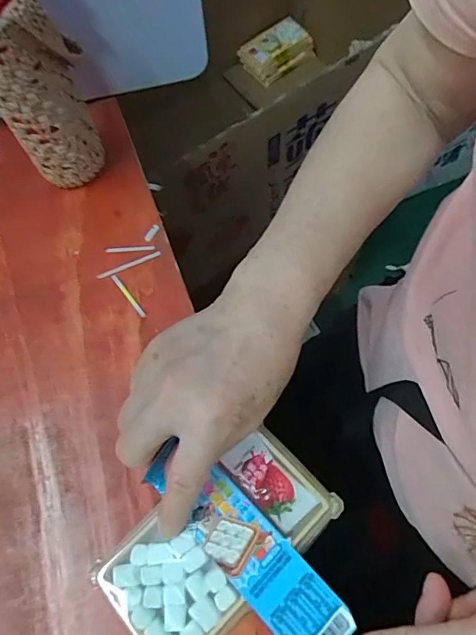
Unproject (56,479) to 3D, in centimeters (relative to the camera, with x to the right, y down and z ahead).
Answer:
(-11.9, 10.6, 29.6)

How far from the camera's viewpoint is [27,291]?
1.140 feet

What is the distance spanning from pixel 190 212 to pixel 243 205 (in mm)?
104

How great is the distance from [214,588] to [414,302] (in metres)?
0.228

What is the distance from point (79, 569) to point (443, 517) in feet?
0.783

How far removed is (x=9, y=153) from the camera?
401mm

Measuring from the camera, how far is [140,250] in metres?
0.359

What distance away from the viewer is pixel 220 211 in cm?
64.2

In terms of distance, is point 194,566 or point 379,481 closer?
point 194,566

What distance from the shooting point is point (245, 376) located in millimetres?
251

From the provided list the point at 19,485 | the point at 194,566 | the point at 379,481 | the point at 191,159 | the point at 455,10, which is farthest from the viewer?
the point at 191,159

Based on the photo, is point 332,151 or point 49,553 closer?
point 49,553

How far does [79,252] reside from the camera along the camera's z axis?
14.14 inches

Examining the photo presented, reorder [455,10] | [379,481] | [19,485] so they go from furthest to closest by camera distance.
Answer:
1. [379,481]
2. [19,485]
3. [455,10]

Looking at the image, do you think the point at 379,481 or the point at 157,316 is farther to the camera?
the point at 379,481

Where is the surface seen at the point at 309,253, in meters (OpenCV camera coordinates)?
(0.044, -0.039, 0.281)

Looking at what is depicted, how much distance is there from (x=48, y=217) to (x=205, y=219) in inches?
11.19

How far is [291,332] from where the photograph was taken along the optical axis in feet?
0.882

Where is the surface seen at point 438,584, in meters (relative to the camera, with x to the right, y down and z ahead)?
(0.111, 0.147, 0.250)

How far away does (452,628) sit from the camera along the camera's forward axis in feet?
0.691

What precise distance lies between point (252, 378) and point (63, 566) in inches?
6.53

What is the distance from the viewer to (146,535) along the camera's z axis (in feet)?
0.897

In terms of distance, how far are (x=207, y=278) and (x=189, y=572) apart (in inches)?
20.37
